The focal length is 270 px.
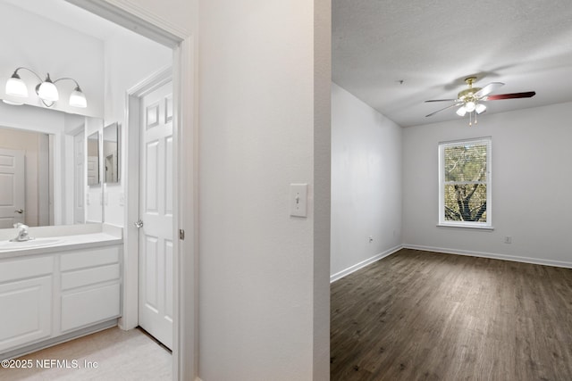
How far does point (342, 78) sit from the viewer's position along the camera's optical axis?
3.48 metres

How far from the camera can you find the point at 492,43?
2592mm

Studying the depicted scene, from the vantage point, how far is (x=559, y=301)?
298 centimetres

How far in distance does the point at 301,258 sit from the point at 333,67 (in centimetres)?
275

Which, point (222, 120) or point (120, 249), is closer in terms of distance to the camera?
point (222, 120)

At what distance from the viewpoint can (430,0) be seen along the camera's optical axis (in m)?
2.03

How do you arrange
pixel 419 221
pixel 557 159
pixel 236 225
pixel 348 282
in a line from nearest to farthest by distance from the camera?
pixel 236 225 < pixel 348 282 < pixel 557 159 < pixel 419 221

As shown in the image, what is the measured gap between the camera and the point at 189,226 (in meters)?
1.49

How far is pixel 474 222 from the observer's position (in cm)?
518

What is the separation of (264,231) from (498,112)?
5608mm

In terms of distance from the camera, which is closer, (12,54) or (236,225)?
(236,225)

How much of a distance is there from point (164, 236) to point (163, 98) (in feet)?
3.68

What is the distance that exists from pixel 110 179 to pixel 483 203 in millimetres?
6024

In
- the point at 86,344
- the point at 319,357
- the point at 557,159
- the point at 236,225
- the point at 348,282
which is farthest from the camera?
the point at 557,159

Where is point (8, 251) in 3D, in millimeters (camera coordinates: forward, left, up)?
(1831, 1915, -419)

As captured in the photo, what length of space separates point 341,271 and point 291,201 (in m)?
3.03

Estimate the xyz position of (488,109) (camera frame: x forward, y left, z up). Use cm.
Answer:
(460, -351, 141)

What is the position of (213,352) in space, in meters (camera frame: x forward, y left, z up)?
(1.43, 0.39, -0.87)

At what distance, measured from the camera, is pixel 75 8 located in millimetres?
2248

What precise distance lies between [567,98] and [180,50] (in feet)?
18.5

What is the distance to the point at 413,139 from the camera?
18.8ft

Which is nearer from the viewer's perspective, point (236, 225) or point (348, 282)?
point (236, 225)

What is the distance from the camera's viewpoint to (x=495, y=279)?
3723 millimetres
